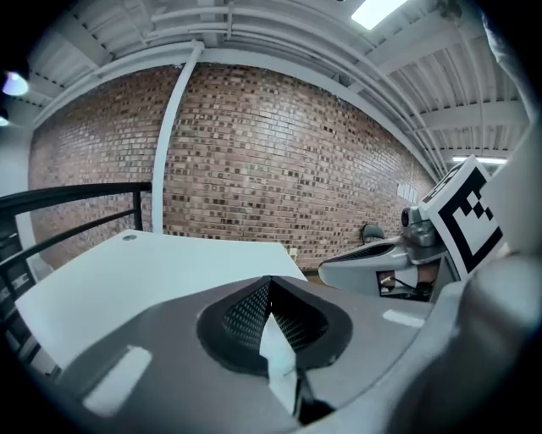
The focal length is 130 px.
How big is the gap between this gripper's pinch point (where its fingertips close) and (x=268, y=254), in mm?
397

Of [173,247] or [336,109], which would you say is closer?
[173,247]

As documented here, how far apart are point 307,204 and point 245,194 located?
0.660 meters

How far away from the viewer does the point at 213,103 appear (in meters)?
0.901

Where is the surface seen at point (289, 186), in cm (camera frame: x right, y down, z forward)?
(17.6, -28.5, 124.4)

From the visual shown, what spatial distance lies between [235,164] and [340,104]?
151.3 centimetres

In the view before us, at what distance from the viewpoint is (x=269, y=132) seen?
3.570 ft

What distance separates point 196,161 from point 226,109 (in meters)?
0.557

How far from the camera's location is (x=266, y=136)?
1088 mm

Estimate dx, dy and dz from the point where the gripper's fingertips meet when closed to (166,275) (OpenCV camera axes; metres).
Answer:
(-0.306, 0.116, 0.172)

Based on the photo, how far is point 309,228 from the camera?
4.582 feet

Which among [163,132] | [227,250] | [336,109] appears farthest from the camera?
[336,109]

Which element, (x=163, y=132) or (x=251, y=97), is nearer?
(x=163, y=132)

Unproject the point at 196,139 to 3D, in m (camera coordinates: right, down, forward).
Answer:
(-0.665, -0.679, 0.945)

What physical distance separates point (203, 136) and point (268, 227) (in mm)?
1060

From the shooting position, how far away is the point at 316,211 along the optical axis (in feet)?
4.508

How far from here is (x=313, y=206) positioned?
1.353m

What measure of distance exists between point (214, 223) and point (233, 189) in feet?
1.196

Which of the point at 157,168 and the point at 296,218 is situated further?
the point at 296,218

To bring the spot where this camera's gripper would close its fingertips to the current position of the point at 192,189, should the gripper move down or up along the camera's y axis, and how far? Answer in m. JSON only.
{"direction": "up", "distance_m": 0.288}

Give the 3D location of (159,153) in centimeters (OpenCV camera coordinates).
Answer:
(-89.3, -49.9, 76.4)

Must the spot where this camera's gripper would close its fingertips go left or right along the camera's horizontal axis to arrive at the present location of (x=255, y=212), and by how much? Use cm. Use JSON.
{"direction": "left", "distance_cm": 16.4}

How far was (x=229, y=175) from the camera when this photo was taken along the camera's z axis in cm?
108.6

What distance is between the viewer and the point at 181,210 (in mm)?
1040

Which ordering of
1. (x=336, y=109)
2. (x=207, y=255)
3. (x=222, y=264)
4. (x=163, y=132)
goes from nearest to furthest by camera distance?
(x=222, y=264) → (x=207, y=255) → (x=163, y=132) → (x=336, y=109)

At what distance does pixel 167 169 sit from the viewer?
36.53 inches

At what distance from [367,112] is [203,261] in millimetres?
2453
